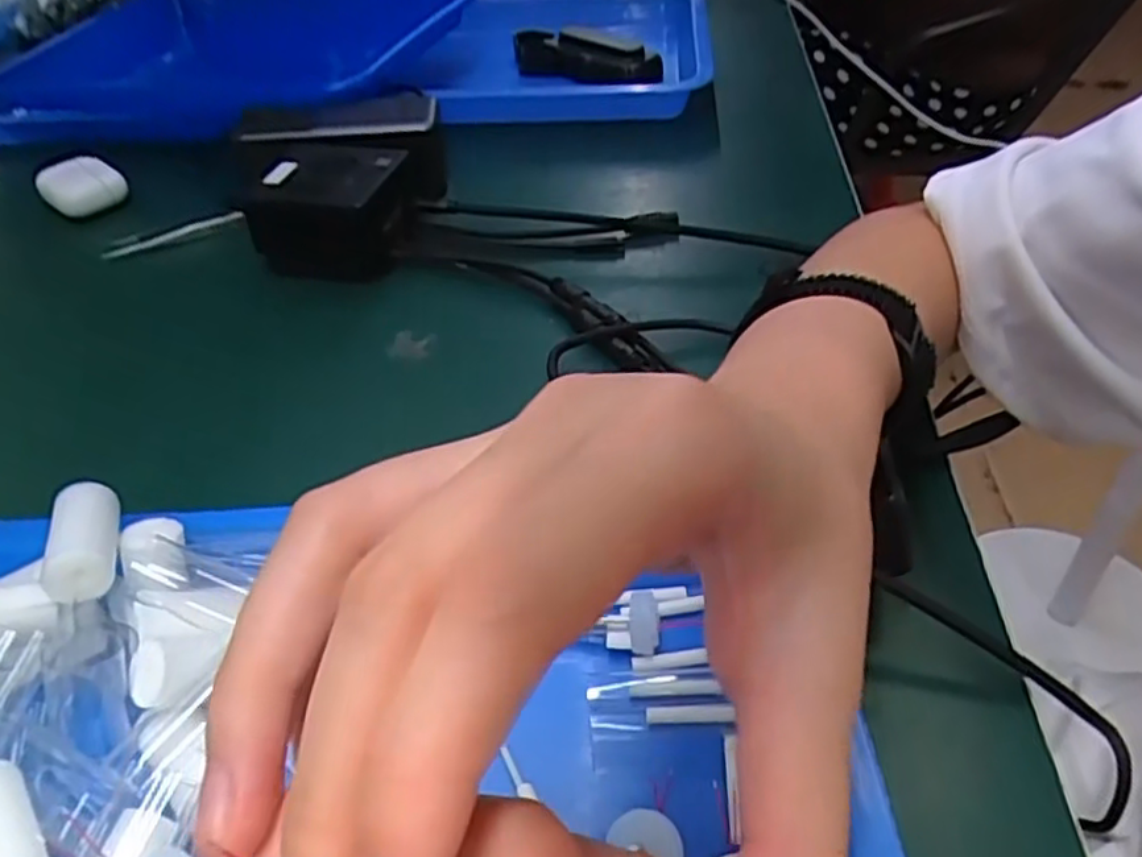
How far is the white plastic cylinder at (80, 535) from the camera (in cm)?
26.9
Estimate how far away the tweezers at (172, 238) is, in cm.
51.3
